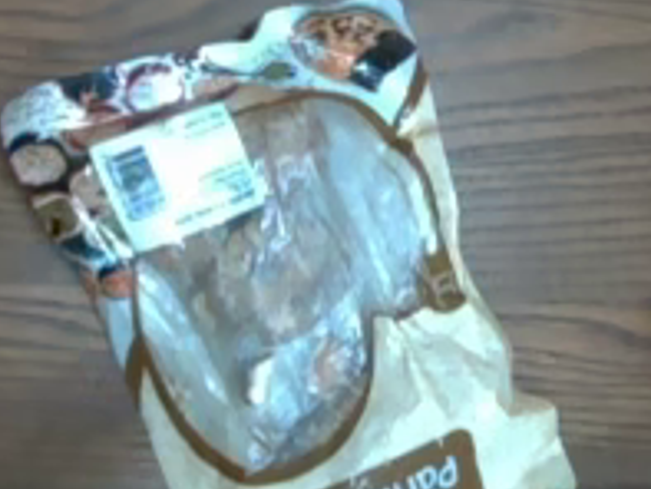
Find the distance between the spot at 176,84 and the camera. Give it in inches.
14.8 in

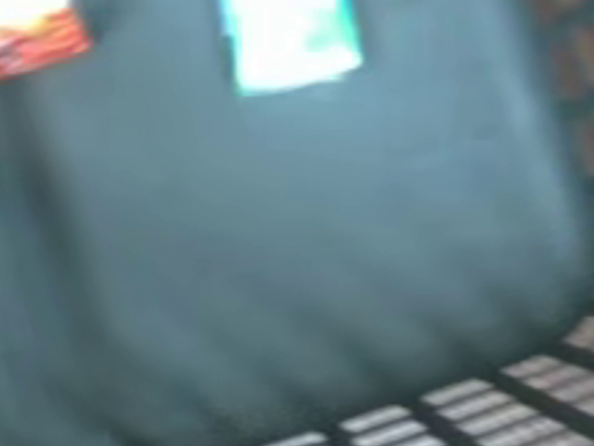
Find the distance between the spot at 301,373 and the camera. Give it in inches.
15.8 in

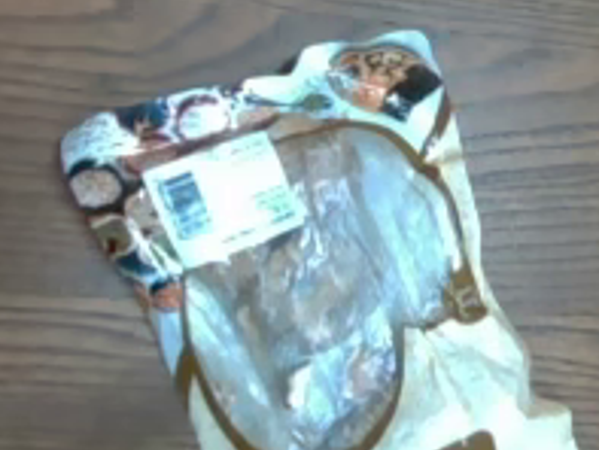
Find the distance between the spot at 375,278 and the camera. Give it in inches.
15.2 in

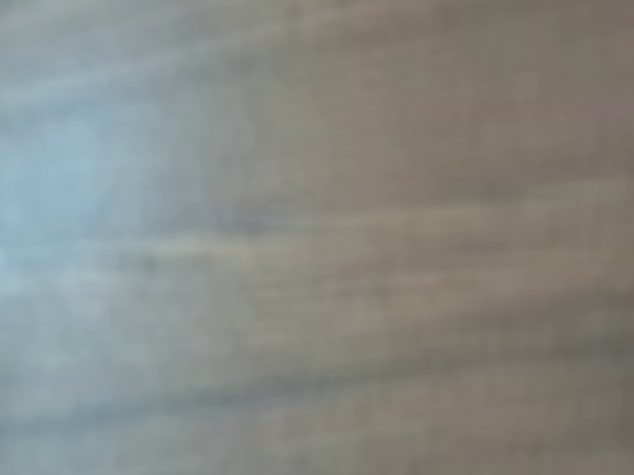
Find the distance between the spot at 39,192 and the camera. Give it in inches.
16.1 in

